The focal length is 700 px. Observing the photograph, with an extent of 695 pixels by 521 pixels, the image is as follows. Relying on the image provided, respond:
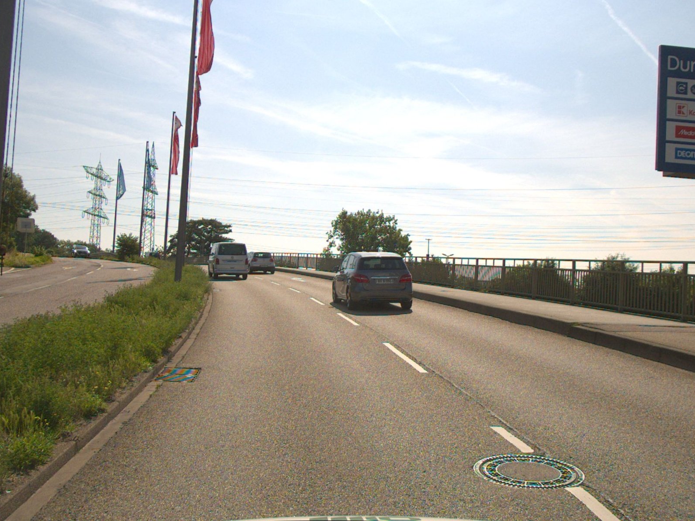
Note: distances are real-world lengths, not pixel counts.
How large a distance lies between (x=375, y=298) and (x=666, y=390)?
10455 mm

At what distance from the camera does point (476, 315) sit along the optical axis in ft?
58.2

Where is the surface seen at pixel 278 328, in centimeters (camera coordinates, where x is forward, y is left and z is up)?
(1475, 146, -137)

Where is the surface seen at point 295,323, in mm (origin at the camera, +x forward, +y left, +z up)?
(15741, 1165, -1358)

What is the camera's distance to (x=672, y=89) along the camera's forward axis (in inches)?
460

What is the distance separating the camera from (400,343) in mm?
12325

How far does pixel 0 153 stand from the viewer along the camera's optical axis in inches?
224

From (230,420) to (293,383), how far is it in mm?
2039

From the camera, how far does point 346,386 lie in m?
8.39

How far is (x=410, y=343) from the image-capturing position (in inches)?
485

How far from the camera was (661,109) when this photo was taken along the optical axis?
38.3 ft

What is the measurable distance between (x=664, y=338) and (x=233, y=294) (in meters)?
17.7

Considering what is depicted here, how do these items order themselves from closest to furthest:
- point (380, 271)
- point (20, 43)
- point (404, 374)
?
point (20, 43) < point (404, 374) < point (380, 271)

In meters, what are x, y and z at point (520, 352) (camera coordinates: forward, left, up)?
(11.13, -2.72, -1.38)

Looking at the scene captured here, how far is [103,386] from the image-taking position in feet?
22.7

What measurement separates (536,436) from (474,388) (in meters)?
2.09

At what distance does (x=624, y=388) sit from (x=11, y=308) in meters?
13.3

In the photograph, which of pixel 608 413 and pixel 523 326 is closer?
pixel 608 413

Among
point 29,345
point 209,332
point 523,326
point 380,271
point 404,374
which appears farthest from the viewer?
point 380,271

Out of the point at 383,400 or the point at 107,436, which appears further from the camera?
the point at 383,400

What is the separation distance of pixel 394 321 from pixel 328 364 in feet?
21.6

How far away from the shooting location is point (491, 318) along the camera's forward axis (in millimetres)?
17073

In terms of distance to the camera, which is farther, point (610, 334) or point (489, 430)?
point (610, 334)
